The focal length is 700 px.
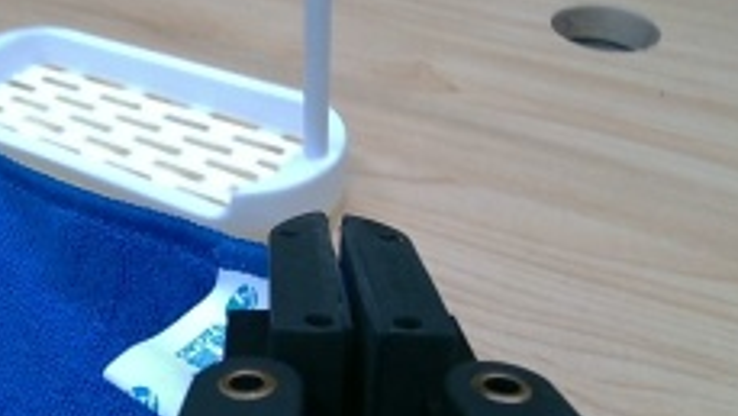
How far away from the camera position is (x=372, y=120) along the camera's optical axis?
0.29 metres

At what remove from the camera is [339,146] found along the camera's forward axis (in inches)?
8.93

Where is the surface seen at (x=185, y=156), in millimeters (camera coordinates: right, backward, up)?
(-65, -241, 18)

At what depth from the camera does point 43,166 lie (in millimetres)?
232

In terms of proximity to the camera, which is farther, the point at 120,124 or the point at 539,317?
the point at 120,124

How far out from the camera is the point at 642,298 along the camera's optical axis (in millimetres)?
220

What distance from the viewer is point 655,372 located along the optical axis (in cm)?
19.9

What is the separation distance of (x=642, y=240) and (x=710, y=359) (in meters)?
0.05

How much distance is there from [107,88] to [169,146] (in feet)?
0.17

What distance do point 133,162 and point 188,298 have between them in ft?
0.27

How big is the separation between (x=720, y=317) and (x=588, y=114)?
0.11m

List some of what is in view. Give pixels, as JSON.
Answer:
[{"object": "small white label", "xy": [182, 349]}]

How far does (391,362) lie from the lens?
0.08m

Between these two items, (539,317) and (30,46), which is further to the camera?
(30,46)

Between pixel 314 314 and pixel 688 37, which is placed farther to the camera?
pixel 688 37

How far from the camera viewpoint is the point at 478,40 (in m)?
0.35

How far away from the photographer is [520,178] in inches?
10.36

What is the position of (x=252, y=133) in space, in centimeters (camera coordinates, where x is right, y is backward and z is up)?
(-4.3, -25.5, 2.7)
